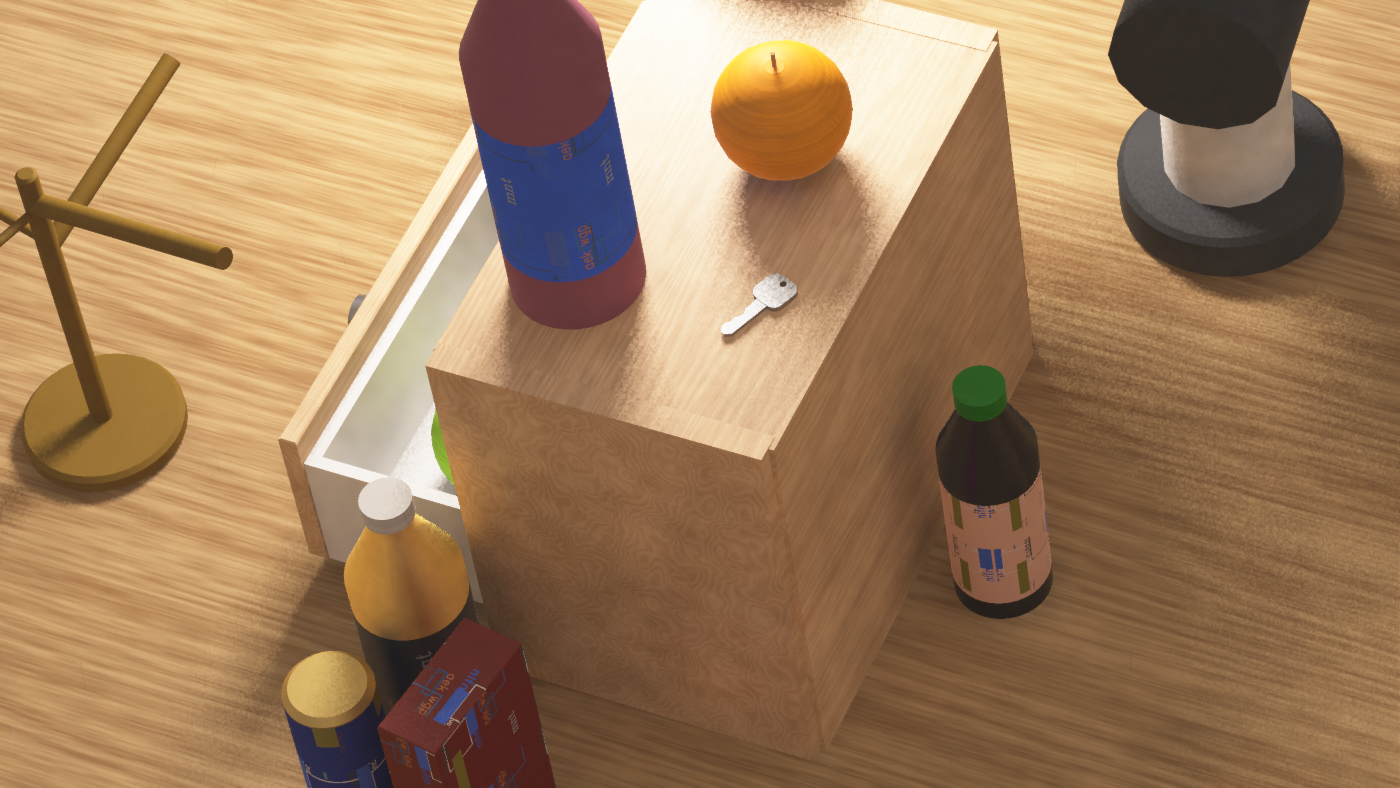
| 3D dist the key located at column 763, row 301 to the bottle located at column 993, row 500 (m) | 0.20 |
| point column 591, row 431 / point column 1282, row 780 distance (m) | 0.45 |
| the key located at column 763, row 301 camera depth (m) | 3.07 |
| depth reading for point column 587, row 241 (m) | 3.02 |
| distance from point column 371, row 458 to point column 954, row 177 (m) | 0.41 |
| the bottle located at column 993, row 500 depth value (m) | 3.17 |
